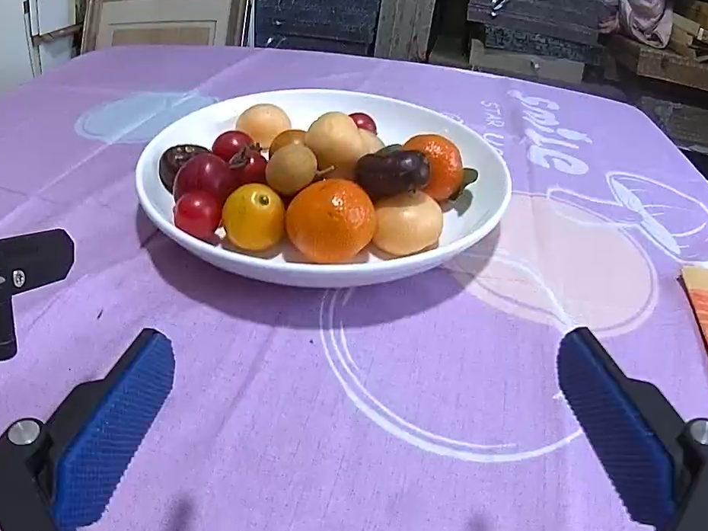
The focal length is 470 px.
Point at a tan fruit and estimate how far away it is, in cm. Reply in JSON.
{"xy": [293, 167], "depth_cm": 25.8}
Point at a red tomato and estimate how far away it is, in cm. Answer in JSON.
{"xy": [196, 212], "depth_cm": 25.0}
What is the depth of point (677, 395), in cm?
19.5
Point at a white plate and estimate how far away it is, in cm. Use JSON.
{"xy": [399, 119], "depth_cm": 41.1}
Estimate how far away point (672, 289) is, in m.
0.27
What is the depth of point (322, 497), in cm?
15.4
